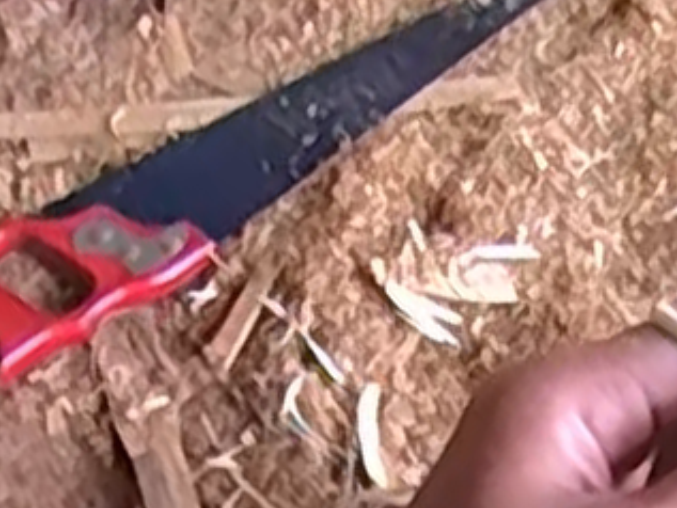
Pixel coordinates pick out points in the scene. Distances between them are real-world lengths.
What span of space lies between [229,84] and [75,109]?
0.307 ft

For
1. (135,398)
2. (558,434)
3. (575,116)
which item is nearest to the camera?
(558,434)

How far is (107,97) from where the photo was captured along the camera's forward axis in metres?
0.886

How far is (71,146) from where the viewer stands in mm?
867

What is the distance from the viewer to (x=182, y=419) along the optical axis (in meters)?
0.771

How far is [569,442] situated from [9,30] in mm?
703

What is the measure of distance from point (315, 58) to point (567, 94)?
0.512ft

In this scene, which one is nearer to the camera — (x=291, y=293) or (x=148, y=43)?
(x=291, y=293)

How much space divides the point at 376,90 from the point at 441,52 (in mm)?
51

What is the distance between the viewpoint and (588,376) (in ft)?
0.934

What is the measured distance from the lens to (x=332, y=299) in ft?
2.588

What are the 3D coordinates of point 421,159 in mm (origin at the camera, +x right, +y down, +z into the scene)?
(48, -54, 843)

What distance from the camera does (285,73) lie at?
0.903 m

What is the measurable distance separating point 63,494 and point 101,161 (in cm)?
20.5

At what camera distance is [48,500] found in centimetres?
75.5

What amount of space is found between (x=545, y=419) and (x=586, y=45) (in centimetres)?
65.8

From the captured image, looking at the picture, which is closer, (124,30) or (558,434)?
(558,434)

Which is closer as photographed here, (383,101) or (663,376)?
(663,376)

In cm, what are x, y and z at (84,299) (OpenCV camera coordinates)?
(-13.7, 2.5, 79.6)

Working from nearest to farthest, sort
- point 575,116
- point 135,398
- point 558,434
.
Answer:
point 558,434, point 135,398, point 575,116

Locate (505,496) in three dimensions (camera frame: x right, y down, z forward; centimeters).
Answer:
(3.0, 4.4, 26.8)

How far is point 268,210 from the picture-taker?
2.726 ft

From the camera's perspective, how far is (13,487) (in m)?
0.757
